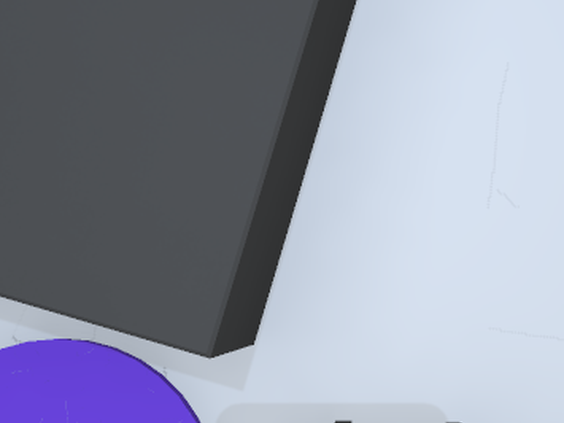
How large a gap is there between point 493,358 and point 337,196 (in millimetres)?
61

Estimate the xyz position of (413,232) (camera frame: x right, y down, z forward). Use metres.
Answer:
(0.036, 0.006, 0.180)

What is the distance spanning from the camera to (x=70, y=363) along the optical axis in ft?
0.591

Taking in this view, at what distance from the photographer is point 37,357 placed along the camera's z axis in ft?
0.595

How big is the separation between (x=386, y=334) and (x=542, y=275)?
0.045m

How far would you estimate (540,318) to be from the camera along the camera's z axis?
0.173 m

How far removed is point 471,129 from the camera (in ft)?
0.598

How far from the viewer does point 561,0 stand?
7.29 inches

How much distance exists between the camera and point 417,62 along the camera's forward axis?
0.613ft

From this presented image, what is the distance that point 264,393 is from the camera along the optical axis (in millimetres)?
177

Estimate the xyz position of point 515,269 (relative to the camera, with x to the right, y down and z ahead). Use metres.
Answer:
(0.063, 0.016, 0.175)

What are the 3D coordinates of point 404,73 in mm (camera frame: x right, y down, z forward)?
(34, -38, 187)

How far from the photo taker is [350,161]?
185 millimetres

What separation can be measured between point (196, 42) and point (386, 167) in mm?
71

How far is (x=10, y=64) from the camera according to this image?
0.446ft
